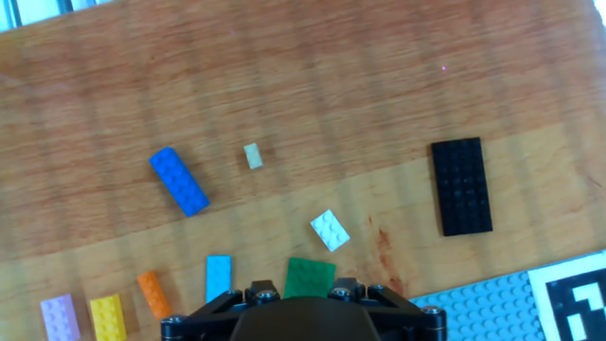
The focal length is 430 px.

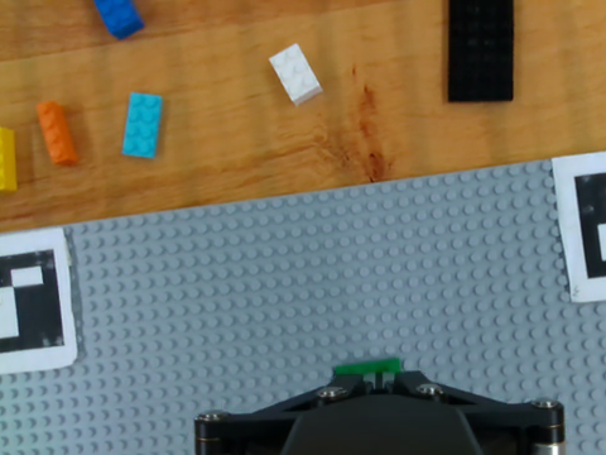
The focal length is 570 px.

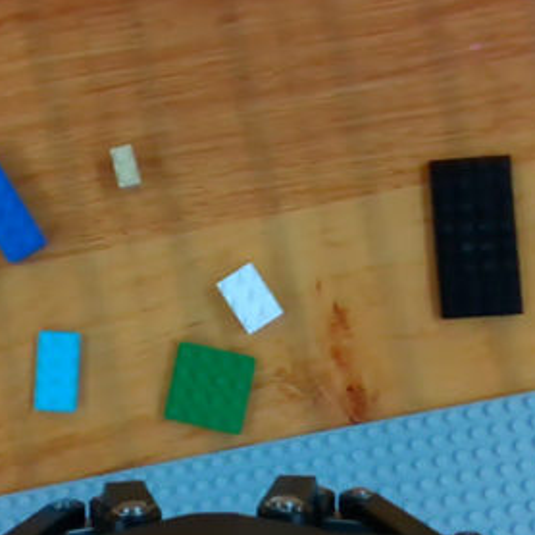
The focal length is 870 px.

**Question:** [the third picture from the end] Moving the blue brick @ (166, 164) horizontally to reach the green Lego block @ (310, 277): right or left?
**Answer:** right

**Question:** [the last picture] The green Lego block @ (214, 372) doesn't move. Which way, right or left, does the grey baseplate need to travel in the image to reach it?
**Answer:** left

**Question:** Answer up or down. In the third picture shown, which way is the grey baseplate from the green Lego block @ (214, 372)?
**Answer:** down

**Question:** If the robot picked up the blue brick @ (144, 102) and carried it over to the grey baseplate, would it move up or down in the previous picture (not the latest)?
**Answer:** down

